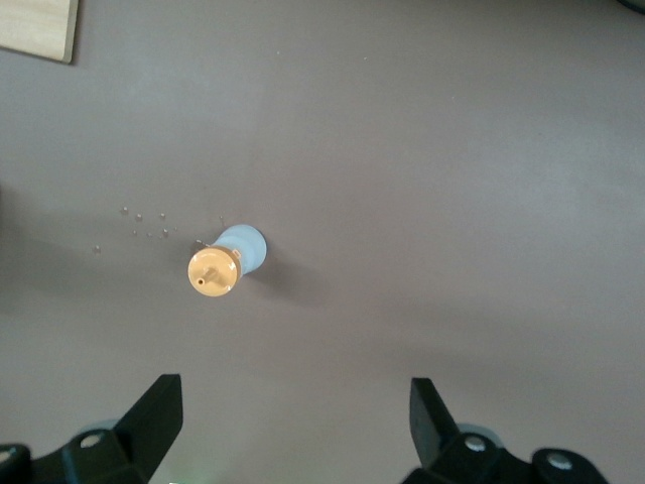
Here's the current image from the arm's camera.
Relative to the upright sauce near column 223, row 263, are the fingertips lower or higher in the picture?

lower

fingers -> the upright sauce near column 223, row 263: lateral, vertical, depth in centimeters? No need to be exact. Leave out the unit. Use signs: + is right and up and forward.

[-9, 1, 25]

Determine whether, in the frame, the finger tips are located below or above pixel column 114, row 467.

above

